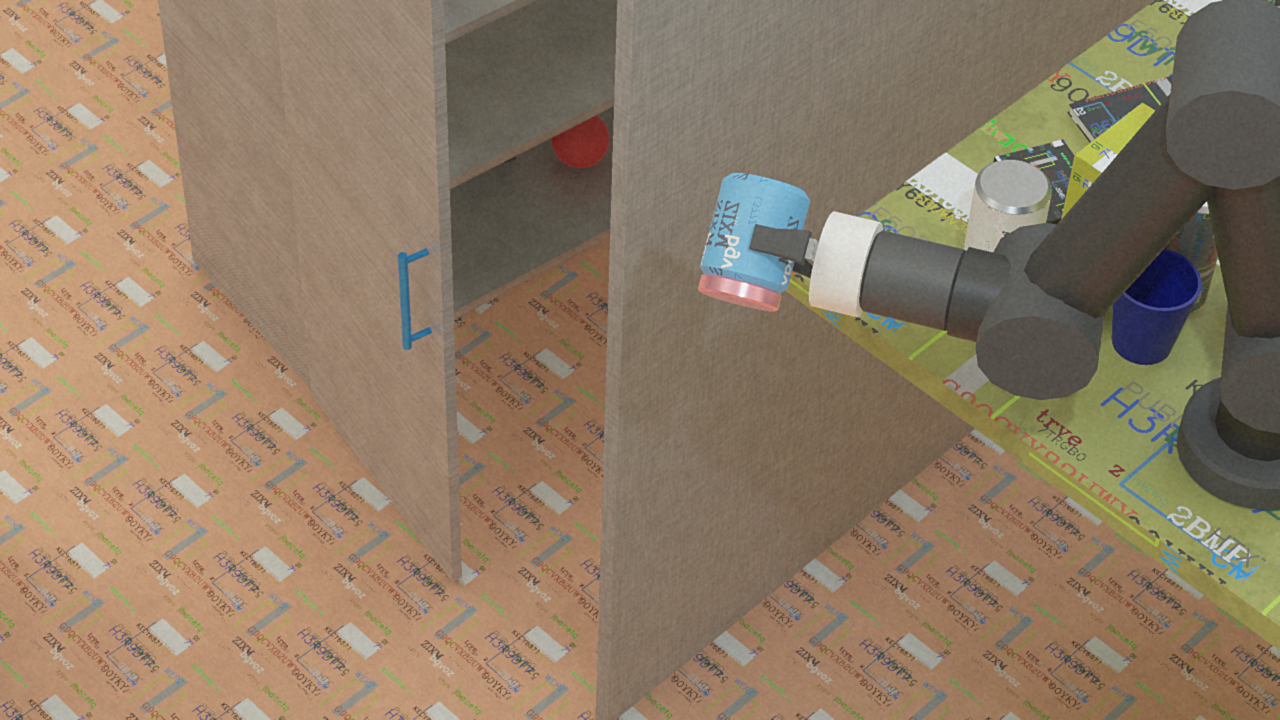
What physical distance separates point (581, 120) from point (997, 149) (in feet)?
3.52

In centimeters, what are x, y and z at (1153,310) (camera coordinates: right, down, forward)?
(43.4, -4.2, 228.4)

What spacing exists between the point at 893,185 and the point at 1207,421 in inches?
28.98

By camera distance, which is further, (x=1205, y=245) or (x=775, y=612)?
(x=775, y=612)

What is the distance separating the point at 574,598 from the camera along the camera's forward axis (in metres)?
3.31

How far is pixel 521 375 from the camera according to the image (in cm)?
354.7

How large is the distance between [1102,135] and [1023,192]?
0.283 ft

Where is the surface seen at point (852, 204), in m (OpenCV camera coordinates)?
(0.227, -0.166, 2.884)

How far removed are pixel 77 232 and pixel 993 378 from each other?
1866 mm

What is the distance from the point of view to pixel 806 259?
2170 mm

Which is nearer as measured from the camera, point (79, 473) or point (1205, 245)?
point (1205, 245)

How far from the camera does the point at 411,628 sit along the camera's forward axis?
128.79 inches

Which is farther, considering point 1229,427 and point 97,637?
point 97,637

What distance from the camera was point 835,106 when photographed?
273.2cm

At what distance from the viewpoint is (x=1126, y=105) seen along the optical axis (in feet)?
8.39

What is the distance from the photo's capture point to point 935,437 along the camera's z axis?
3.43m

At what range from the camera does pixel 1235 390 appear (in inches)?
85.05

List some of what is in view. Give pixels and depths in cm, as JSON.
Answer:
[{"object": "cup", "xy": [1155, 309], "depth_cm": 228.4}]
